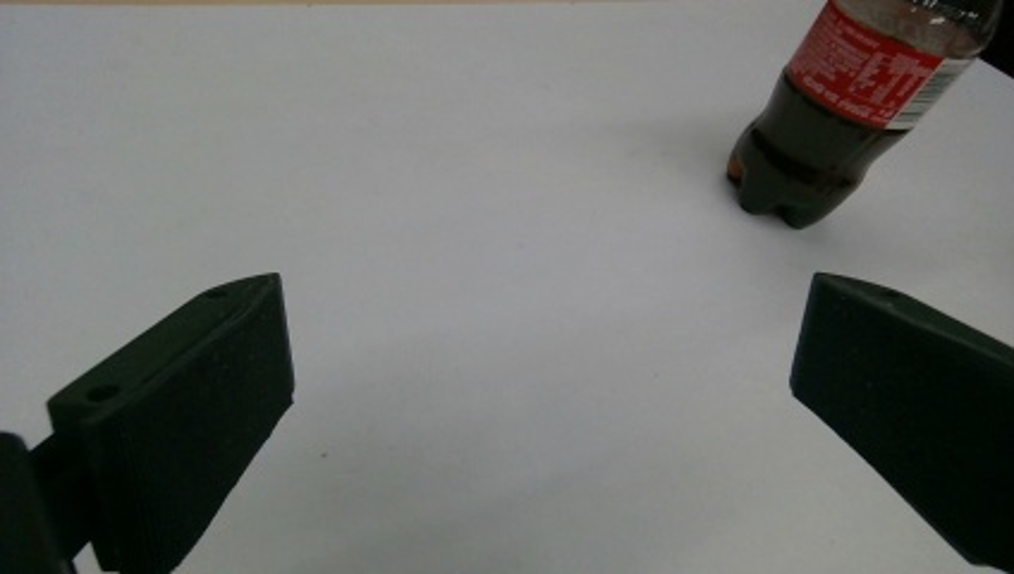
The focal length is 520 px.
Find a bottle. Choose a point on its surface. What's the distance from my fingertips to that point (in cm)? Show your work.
Where the fingertips would meet: at (553, 296), depth ≈ 11.2 cm
Bottle: at (838, 113), depth ≈ 22.6 cm
Forward = object depth - fingertip depth = 22.6 - 11.2 = 11.4 cm
Right of the fingertips ≈ 13.5 cm
Down from the fingertips ≈ -7.8 cm
Total distance = √(forward² + right² + down²) = √(11.4² + 13.5² + (-7.8)²) = 19.3 cm
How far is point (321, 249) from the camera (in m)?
0.207
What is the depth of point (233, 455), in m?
0.074
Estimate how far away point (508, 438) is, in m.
0.175
